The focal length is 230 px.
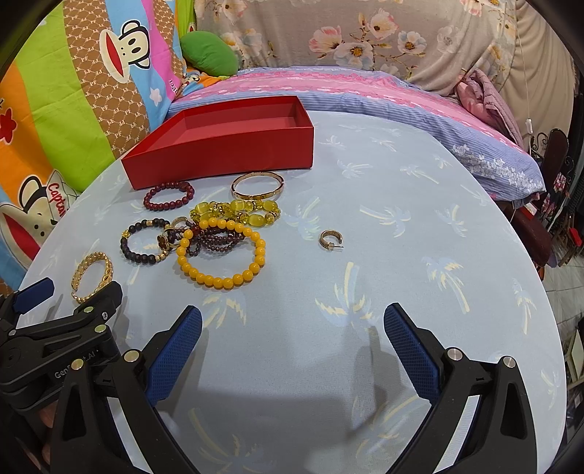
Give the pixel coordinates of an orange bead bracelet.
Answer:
[222,256]

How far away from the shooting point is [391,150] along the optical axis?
298mm

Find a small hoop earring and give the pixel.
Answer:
(330, 239)

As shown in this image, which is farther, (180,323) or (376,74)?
(376,74)

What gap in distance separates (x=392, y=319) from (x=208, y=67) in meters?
1.11

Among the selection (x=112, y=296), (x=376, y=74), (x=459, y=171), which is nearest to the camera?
(x=112, y=296)

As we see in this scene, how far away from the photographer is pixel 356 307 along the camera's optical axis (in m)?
0.14

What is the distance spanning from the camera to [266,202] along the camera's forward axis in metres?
0.20

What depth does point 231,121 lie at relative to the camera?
0.40 meters

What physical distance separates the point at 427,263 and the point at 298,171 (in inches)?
6.60

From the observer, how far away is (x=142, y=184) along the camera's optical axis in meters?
0.24

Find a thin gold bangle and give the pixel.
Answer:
[257, 186]

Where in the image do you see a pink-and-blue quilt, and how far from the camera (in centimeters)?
[365, 91], 55.4 centimeters

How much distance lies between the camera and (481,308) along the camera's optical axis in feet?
0.41

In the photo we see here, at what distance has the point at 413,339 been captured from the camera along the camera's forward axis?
0.263 feet

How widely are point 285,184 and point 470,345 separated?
223 mm

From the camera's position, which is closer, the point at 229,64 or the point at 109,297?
the point at 109,297

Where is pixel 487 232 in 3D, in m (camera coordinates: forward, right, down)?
(0.181, 0.216, -0.014)

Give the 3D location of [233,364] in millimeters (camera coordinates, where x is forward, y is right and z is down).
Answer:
(114, -34, 69)

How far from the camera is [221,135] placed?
20.9cm

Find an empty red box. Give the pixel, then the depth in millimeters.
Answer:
[226,152], 225 millimeters

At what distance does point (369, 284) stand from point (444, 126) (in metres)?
0.56

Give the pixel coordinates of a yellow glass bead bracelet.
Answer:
(237, 210)
